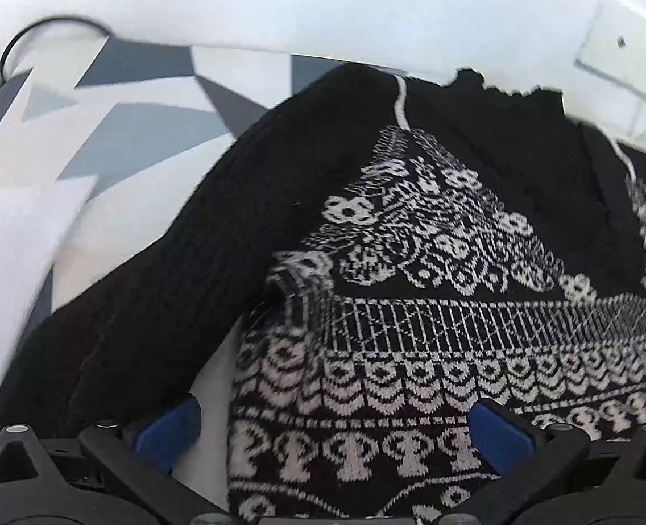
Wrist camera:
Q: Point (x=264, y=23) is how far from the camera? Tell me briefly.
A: Estimated at 0.355 m.
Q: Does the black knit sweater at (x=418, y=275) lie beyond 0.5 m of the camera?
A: No.
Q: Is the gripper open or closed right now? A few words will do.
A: It is open.
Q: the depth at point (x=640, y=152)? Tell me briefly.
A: Around 0.360 m.
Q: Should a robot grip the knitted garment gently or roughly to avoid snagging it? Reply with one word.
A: Gently
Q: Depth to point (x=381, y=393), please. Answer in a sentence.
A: I'd estimate 0.162 m.
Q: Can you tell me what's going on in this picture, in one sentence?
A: A black knitted garment with white patterns lies on a surface with a grey and white geometric design, seen between two gripper fingers with blue pads.
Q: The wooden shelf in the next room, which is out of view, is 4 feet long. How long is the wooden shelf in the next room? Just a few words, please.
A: 4 feet long
